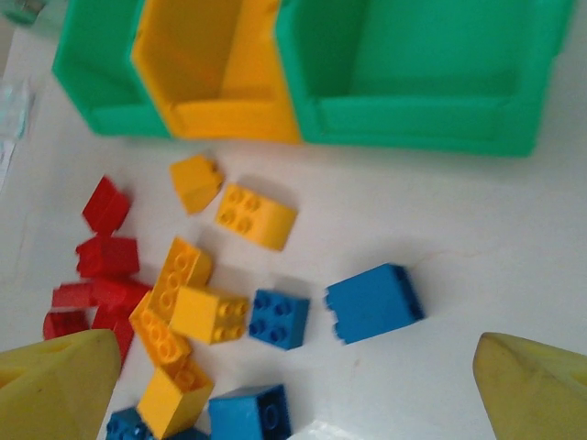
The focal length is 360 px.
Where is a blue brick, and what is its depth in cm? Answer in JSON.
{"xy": [373, 302], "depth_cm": 18.2}
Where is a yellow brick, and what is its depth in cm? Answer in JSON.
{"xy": [248, 213], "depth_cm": 25.0}
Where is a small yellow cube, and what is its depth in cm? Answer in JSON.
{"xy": [196, 178], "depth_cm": 27.9}
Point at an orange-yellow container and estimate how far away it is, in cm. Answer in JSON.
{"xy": [204, 57], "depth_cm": 28.5}
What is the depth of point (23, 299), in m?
0.436
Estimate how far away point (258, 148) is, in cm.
27.9
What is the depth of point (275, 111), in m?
0.217
